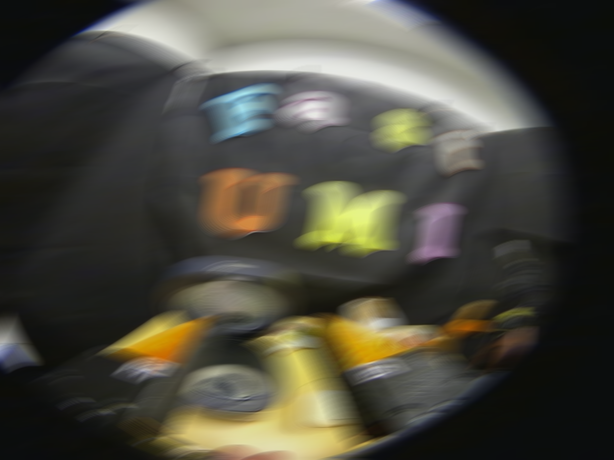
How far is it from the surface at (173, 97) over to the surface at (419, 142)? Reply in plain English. Straight-line distance, the surface at (173, 97) to the surface at (419, 142): 124.2 centimeters.
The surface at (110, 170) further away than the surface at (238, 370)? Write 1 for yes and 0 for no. 1
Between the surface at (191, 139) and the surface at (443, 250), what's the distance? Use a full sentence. Taking depth into account, the surface at (191, 139) and the surface at (443, 250) are 134.9 centimeters apart.
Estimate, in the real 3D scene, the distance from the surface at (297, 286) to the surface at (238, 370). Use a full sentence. Taking depth into account, the surface at (297, 286) and the surface at (238, 370) are 51.6 centimeters apart.
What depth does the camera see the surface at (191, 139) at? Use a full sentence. The distance from the camera to the surface at (191, 139) is 74.8 centimeters.
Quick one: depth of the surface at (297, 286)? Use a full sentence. The surface at (297, 286) has a depth from the camera of 85.7 centimeters.
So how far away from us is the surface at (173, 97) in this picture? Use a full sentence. The surface at (173, 97) has a depth from the camera of 61.6 centimeters.
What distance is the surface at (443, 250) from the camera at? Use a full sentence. Measured from the camera, the surface at (443, 250) is 85.1 centimeters away.
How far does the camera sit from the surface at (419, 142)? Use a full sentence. Along the camera's viewing axis, the surface at (419, 142) is 85.0 centimeters out.
